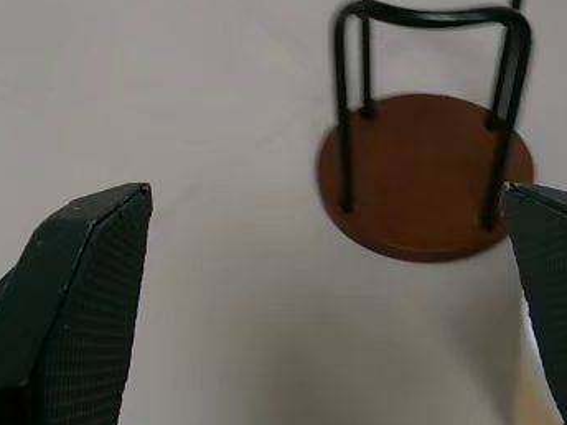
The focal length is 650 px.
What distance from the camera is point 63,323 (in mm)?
66

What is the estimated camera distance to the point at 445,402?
24.8cm

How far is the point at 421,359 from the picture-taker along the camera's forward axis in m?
0.262

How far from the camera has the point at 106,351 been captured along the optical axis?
0.259ft

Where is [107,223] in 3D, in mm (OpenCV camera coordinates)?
(-22, 1, 80)

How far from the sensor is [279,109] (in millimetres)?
366

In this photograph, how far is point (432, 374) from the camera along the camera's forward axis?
0.257m

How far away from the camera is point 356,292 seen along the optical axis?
28.7 cm

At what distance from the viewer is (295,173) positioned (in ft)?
1.100

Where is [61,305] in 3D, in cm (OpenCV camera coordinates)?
(-2.3, 0.9, 6.6)

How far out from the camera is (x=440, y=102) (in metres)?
0.342

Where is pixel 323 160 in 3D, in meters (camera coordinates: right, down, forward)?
(0.020, -0.027, 0.331)
